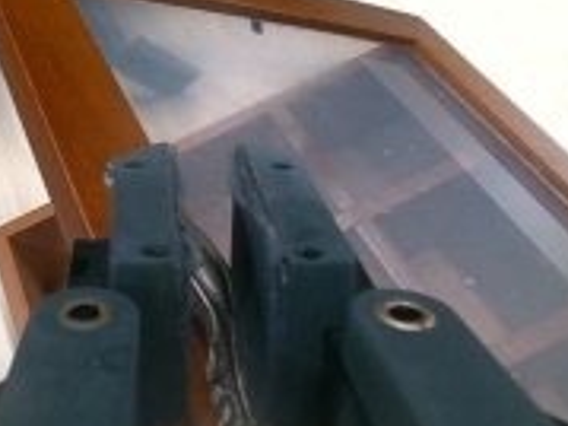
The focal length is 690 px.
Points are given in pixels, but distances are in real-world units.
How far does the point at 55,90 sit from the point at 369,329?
0.13 metres

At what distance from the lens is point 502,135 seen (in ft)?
0.98

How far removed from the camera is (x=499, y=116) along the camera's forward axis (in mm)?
299

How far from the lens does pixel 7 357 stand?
0.29m

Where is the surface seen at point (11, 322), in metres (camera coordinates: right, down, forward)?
(-0.124, 0.051, 0.301)

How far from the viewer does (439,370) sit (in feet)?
0.22

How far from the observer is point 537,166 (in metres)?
0.29

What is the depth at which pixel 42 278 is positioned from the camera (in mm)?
278

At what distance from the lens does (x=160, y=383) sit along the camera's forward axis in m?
0.08

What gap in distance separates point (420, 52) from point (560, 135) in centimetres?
7.2

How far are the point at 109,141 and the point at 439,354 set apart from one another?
11.8 centimetres

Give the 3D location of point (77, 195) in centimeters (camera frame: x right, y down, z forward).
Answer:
(-4.5, -0.4, 14.5)

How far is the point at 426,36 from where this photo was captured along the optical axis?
331mm

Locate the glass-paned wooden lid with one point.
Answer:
(58, 106)

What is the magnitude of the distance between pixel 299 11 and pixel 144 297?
0.766 ft
